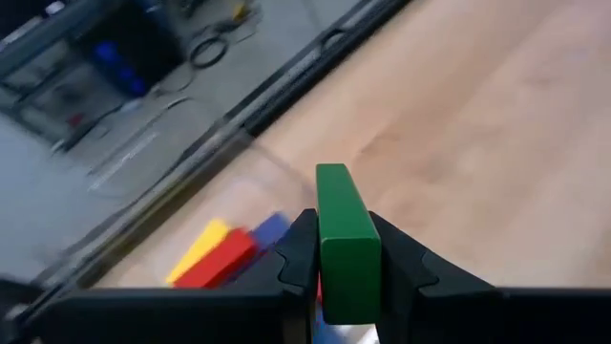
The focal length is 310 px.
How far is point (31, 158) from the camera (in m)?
2.104
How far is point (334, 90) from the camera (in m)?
0.367
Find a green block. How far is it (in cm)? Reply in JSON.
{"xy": [350, 247], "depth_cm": 7.5}
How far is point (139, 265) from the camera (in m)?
0.312
